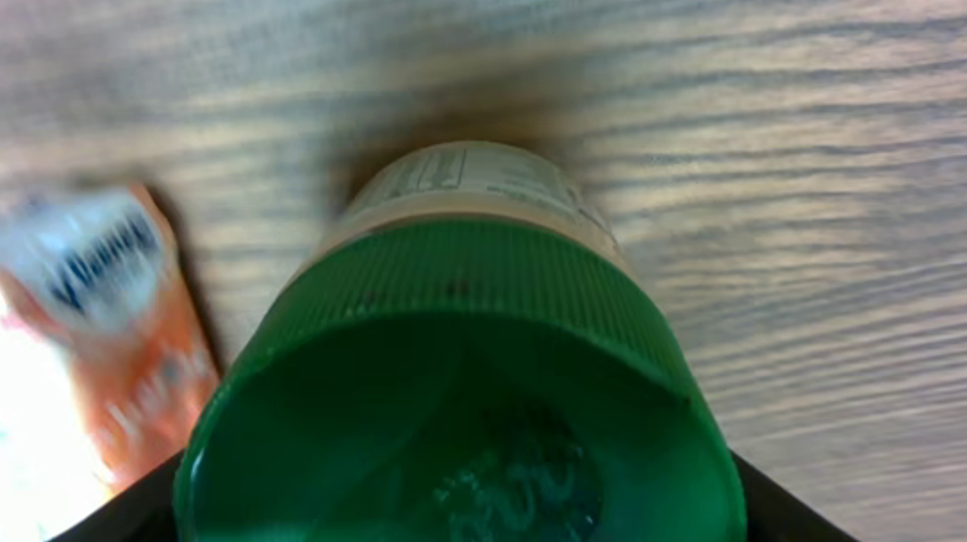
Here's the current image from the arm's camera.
Which side of the image centre has room free of the packet at [59, 377], left or right?
Answer: Right
Which answer, left or right, is the true side of the gripper where the packet at [59, 377] sits in the camera view?
Answer: Left
